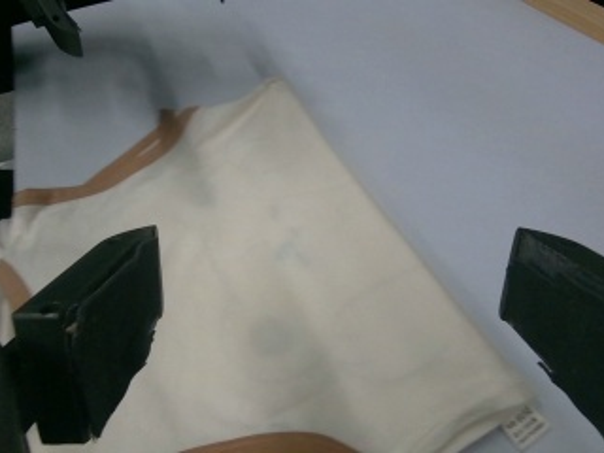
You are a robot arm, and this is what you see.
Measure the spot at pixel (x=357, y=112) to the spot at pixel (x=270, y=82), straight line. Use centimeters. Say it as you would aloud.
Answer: Eight centimetres.
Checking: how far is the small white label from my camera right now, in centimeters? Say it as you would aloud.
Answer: Eighteen centimetres.
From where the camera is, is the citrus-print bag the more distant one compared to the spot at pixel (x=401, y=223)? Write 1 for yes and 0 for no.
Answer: Not in the image.
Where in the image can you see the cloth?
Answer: (x=268, y=284)
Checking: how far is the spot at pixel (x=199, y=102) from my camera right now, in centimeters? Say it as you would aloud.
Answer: Thirty-four centimetres.
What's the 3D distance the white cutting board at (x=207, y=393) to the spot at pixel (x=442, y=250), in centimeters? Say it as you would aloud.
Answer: No white cutting board in this image.
